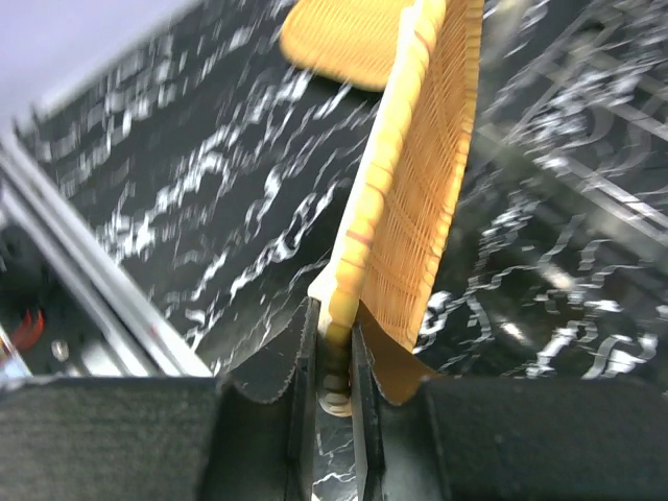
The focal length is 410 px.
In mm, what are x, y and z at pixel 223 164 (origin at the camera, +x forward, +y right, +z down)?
(469, -131, -104)

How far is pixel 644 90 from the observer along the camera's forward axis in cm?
44.1

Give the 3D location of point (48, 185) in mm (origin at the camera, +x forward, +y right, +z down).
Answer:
(490, -351, -85)

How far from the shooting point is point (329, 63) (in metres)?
0.482

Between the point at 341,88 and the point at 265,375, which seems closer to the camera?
the point at 265,375

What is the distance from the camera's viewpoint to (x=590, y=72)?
0.459 m

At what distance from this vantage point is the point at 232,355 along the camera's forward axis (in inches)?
15.06

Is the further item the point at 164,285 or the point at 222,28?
the point at 222,28

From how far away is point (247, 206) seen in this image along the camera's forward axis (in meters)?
0.444

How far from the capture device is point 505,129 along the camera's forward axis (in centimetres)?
44.3

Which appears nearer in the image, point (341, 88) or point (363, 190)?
point (363, 190)

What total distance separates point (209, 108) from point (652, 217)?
0.498 m

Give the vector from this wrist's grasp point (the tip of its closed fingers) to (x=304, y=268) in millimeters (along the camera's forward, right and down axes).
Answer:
(258, -32, -6)

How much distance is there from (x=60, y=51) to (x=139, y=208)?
1.050 ft

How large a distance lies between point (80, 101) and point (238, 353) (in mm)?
418

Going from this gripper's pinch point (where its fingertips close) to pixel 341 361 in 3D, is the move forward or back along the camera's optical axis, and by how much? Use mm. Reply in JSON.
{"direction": "back", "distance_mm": 30}

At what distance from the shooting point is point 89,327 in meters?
0.406

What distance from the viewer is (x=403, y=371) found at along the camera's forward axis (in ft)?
0.270

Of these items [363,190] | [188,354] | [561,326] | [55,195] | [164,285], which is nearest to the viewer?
[363,190]

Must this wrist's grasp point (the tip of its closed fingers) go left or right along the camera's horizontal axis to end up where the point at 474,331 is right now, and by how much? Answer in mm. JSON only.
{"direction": "right", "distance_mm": 124}

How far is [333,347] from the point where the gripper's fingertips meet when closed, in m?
0.033

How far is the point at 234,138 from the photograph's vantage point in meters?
0.482

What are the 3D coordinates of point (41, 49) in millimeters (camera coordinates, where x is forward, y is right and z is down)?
(564, -414, -287)

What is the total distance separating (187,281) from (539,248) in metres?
0.349

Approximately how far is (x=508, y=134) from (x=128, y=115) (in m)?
0.461

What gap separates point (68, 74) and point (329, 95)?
15.08 inches

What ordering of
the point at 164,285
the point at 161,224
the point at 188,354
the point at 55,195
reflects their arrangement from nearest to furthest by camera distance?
the point at 188,354 < the point at 164,285 < the point at 161,224 < the point at 55,195
